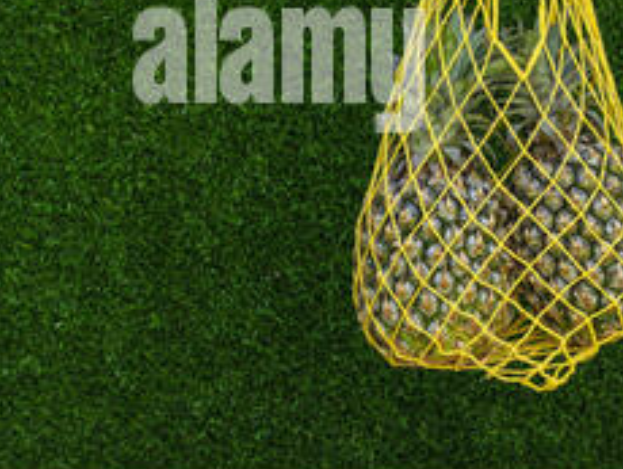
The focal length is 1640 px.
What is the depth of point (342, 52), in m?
1.398
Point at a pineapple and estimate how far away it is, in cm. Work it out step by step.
Location: (437, 229)
Opposite edges: (426, 364), (453, 14)
Size in the image = sqrt((453 - 426)^2 + (364 - 14)^2) = 351 px
Real size ≈ 24.0 cm
Depth = focal length * real size / size in the image = 1640 * 24.0 / 351 = 112.1 cm
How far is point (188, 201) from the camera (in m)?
1.405
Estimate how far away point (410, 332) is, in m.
1.115
